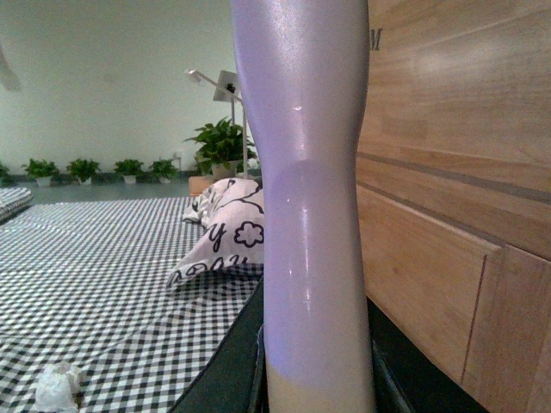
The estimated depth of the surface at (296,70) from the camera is 8.7 cm.
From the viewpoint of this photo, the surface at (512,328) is 38.6 cm away.
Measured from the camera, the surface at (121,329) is 63.2 cm away.
